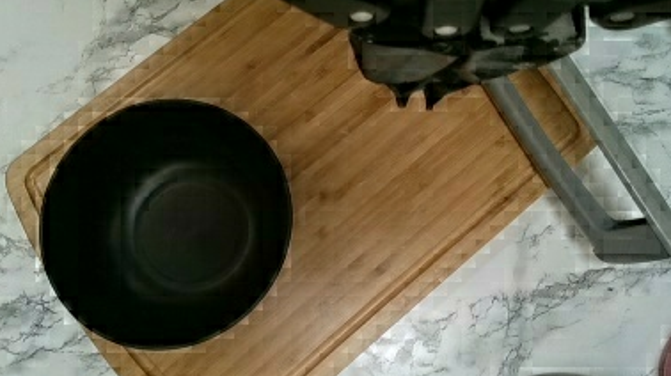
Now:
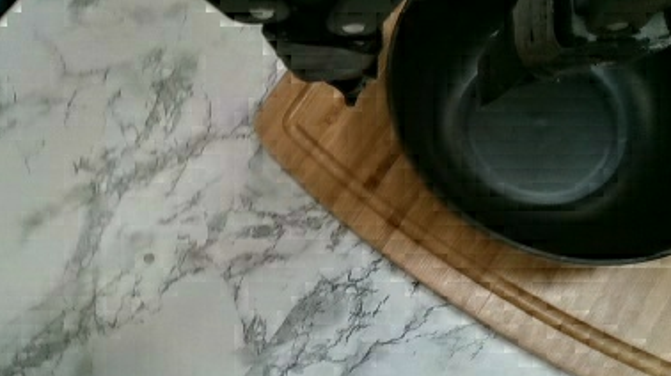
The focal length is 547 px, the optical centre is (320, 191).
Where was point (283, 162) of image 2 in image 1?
[15, 205]
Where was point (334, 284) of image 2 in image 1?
[30, 300]
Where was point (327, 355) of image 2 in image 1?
[7, 347]
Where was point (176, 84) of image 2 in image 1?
out of view
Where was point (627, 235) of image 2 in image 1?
[183, 326]
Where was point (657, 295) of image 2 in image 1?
[218, 369]
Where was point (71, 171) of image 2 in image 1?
out of view
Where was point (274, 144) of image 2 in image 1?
[14, 190]
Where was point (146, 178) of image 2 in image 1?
out of view
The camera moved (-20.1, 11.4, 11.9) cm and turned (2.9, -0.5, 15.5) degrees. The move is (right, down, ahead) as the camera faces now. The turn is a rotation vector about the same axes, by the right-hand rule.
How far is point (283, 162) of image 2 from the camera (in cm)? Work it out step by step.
In image 1: (15, 205)
Lens distortion: small
With the camera's turn undone = (15, 205) rotated by (-2.9, 0.5, -15.5) degrees = (38, 313)
Disparity in x = 38 - 283 = -245 px
Pixels from centre = 38 - 320 = -282 px
Depth = (focal length × move right - pixels from centre × move ahead) / disparity = (547 × (-20.1) - (-282) × 11.9) / (-245) = (-10994.7 - (-3355.8)) / (-245) = -7638.9 / (-245) = 31.2 cm
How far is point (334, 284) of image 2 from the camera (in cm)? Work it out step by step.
In image 1: (30, 300)
Lens distortion: small
With the camera's turn undone = (30, 300) rotated by (-2.9, 0.5, -15.5) degrees = (76, 402)
Disparity in x = 76 - 334 = -258 px
Pixels from centre = 76 - 320 = -244 px
Depth = (focal length × move right - pixels from centre × move ahead) / disparity = (547 × (-20.1) - (-244) × 11.9) / (-258) = (-10994.7 - (-2903.6)) / (-258) = -8091.1 / (-258) = 31.4 cm
